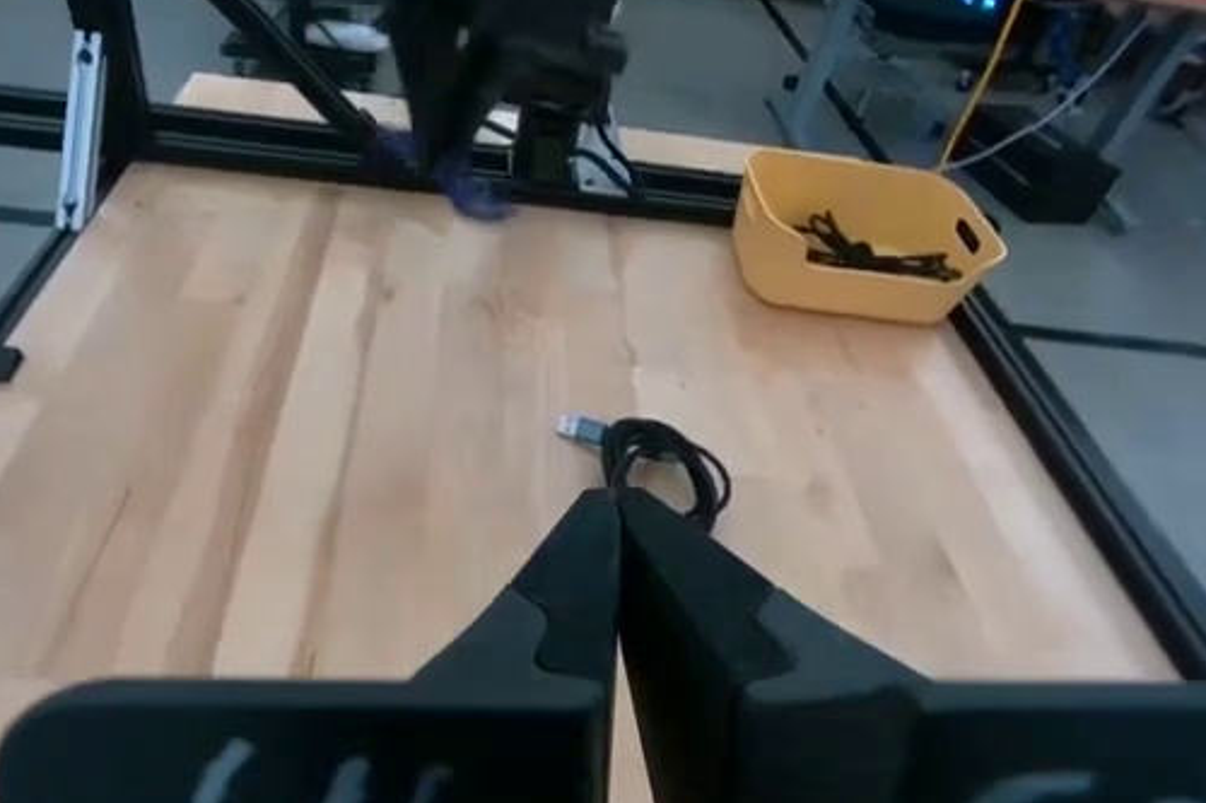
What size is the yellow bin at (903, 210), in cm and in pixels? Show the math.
Real size ≈ 21.3 cm
Edge pixels: (737, 221), (1004, 257)
Size in the image = √((1004 - 737)² + (257 - 221)²) = 269 px
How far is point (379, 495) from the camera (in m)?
0.451
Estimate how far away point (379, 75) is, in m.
2.621
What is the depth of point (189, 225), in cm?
61.0
